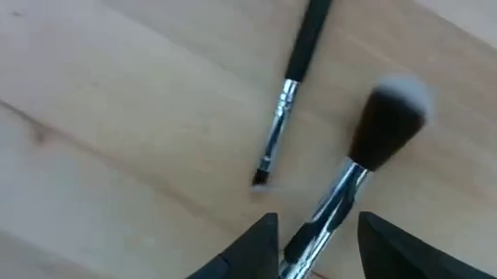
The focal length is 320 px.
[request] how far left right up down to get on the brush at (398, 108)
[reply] 20 mm to the right / 40 mm up
